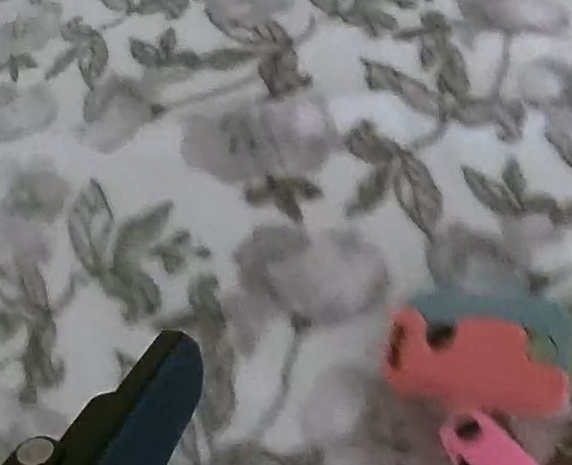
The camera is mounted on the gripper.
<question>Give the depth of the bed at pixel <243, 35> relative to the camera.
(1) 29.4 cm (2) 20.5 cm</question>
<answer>(1) 29.4 cm</answer>
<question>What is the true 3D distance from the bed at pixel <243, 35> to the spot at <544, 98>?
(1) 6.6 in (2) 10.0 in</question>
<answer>(1) 6.6 in</answer>
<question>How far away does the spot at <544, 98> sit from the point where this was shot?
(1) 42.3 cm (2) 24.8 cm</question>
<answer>(2) 24.8 cm</answer>
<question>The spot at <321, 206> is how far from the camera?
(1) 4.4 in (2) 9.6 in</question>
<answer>(2) 9.6 in</answer>
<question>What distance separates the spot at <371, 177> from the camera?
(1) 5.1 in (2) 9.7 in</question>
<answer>(2) 9.7 in</answer>
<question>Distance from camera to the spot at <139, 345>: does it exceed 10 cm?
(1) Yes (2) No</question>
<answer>(1) Yes</answer>
